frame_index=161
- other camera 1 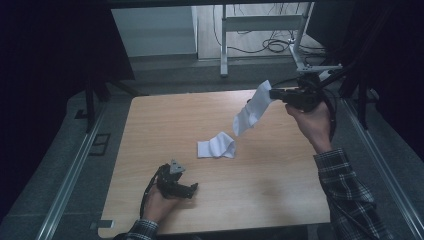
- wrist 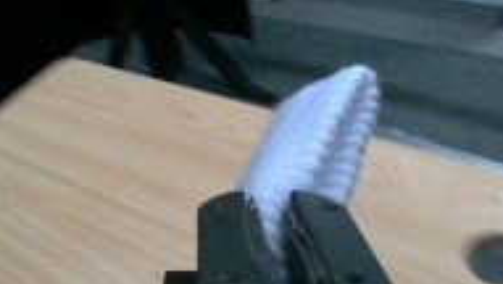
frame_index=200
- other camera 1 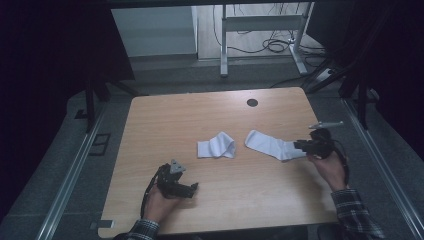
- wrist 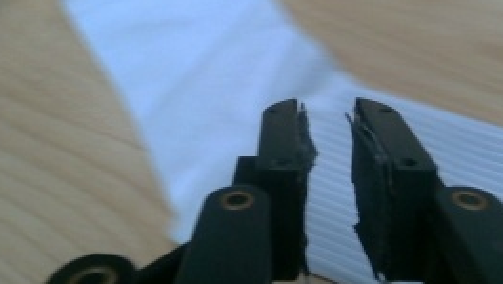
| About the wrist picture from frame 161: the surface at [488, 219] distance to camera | 43.7 cm |
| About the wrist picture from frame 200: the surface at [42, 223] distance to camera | 17.8 cm |
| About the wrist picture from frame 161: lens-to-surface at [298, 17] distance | 210.8 cm |
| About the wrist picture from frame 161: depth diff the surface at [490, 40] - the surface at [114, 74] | 114.5 cm |
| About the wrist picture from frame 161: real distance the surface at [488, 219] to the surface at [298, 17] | 174.3 cm |
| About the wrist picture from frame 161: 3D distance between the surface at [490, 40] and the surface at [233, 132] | 149.0 cm |
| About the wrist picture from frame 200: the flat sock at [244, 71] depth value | 18.2 cm |
